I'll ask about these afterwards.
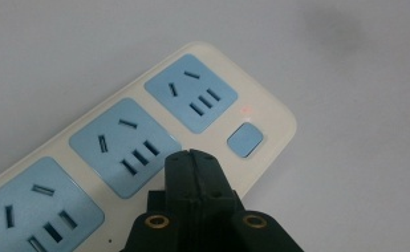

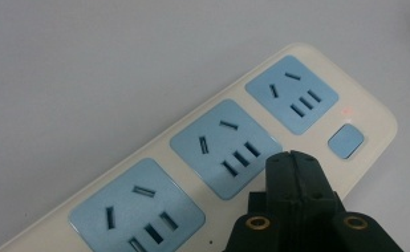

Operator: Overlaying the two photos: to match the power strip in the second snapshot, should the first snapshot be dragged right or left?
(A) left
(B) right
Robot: B
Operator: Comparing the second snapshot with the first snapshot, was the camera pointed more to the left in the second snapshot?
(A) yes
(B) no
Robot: A
